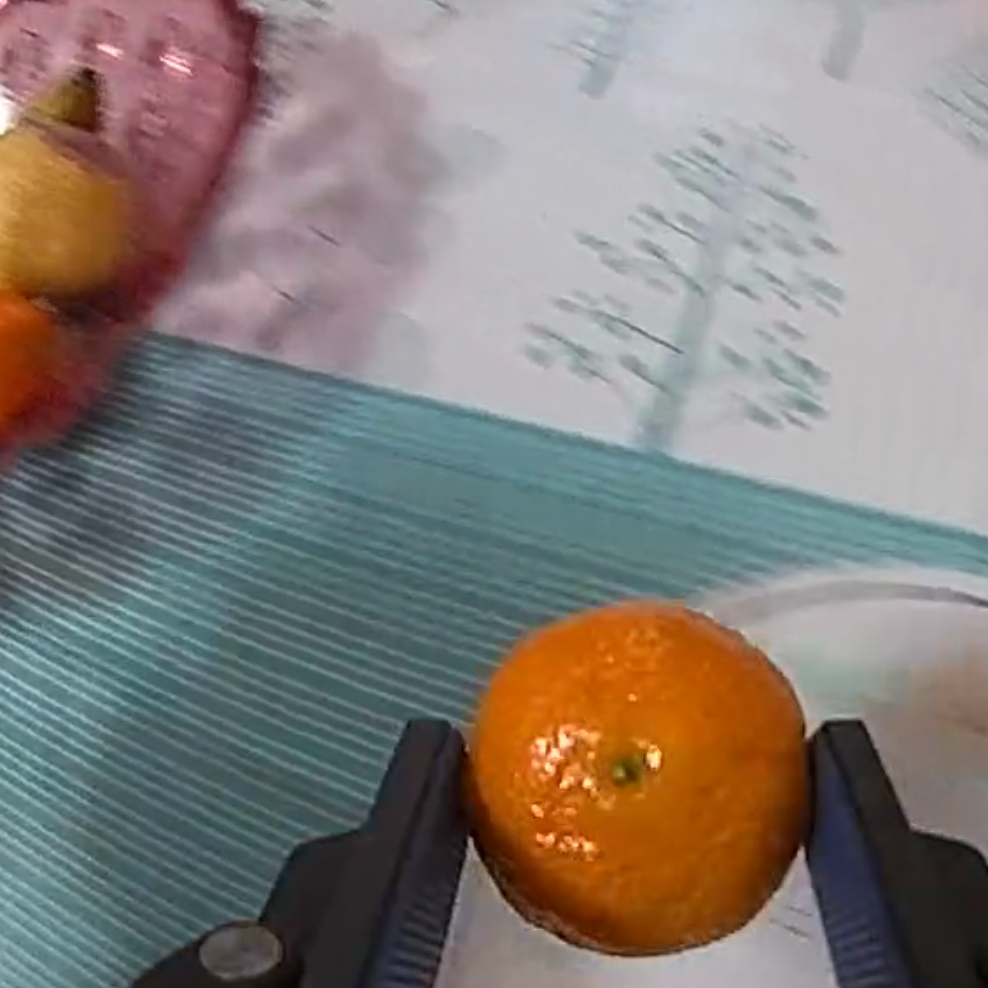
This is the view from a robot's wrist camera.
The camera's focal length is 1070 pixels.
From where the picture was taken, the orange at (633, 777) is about 10.1cm away.
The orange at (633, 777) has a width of 3.5cm.
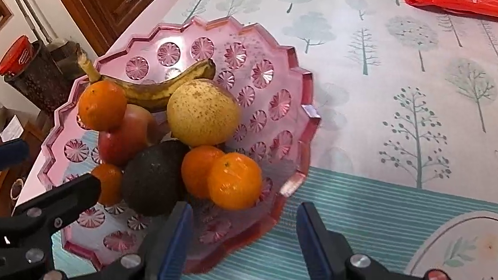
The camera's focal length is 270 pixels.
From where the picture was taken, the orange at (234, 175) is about 18.1cm away.
